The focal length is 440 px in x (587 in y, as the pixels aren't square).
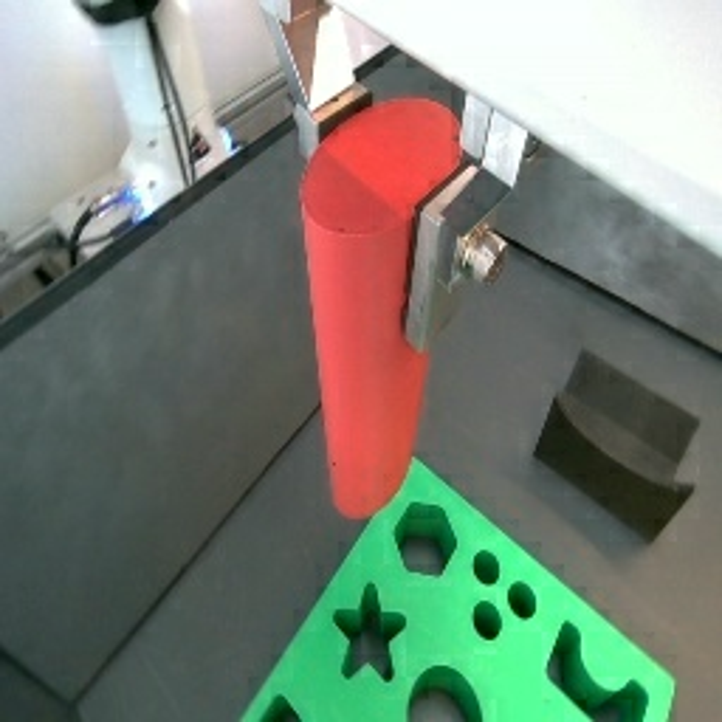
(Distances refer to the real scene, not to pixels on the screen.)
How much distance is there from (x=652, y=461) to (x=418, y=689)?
0.299 m

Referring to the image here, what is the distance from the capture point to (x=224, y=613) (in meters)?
0.400

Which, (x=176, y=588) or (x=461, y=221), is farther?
(x=176, y=588)

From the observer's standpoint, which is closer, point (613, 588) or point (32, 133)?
point (613, 588)

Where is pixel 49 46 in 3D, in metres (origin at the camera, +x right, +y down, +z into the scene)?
(-0.490, -0.385, 0.708)

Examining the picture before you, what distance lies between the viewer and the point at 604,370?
1.559ft

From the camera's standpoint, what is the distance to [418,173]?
13.0cm

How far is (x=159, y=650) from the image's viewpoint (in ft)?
1.266

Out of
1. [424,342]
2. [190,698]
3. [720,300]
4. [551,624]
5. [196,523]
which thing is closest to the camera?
[424,342]

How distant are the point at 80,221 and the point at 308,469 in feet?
1.703

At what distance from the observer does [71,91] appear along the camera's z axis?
75.3cm

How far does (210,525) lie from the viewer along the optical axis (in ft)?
1.422

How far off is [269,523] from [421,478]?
0.157m

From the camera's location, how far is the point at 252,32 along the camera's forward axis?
95.9 cm

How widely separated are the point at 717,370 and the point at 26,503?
710 millimetres

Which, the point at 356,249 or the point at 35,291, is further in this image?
the point at 35,291

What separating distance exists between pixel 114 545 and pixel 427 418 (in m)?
0.322

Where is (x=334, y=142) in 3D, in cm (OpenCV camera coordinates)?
(-0.6, -5.1, 13.6)

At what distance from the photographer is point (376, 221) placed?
0.405 ft

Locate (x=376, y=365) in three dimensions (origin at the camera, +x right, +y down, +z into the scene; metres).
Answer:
(0.008, 0.000, 0.158)

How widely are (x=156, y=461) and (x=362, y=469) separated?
28.1 centimetres

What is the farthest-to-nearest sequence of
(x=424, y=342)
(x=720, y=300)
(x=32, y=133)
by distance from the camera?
(x=32, y=133), (x=720, y=300), (x=424, y=342)

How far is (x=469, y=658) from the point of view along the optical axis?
0.326m
